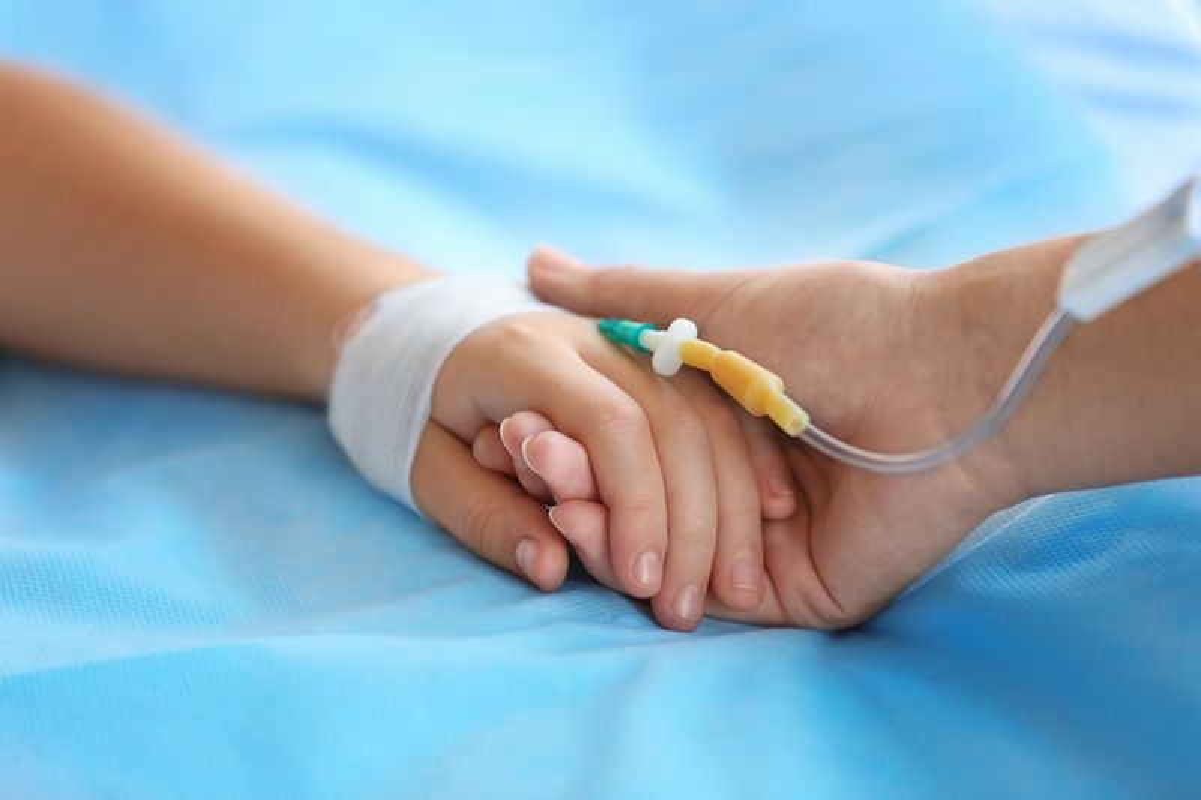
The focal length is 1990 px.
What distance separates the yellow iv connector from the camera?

48cm.

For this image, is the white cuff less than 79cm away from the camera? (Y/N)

Y.

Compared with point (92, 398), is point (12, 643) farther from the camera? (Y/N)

N.

